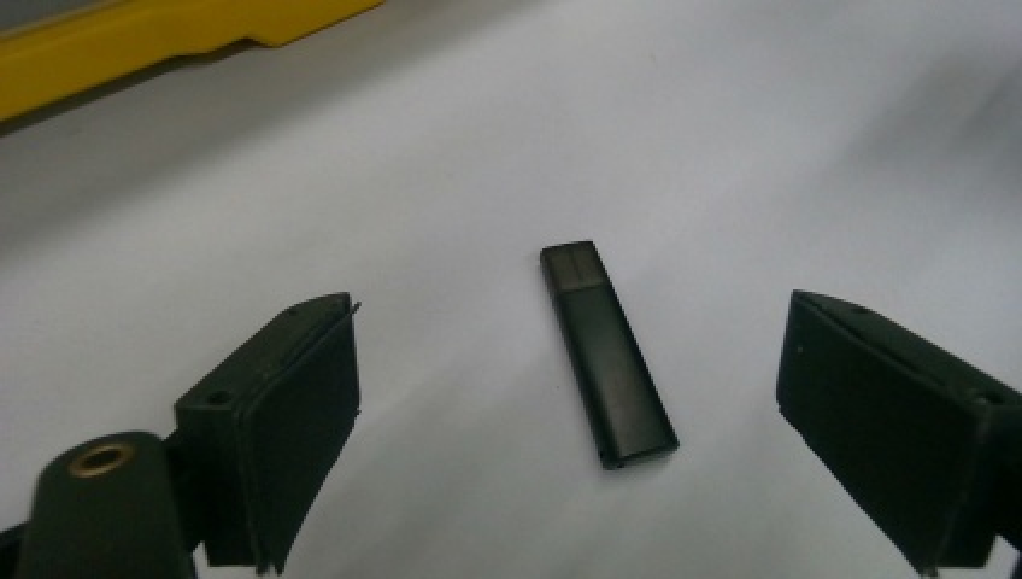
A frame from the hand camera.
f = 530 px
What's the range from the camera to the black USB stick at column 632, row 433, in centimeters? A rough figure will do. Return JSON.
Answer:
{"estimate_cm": 12}
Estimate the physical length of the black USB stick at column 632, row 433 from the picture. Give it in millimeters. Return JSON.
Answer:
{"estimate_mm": 60}
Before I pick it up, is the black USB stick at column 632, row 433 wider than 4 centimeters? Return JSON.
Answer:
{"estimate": false}
